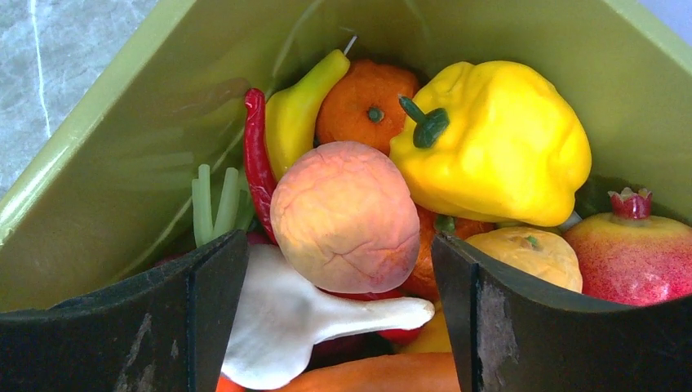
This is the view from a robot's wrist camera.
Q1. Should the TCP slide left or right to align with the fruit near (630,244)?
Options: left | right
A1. right

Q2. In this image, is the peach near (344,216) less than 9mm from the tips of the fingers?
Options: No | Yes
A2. No

